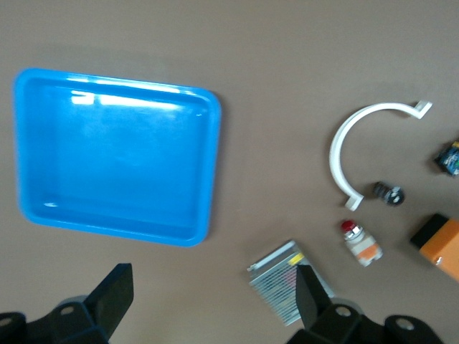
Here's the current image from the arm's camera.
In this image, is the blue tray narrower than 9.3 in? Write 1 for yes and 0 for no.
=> 0
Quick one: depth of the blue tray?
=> 18.9 in
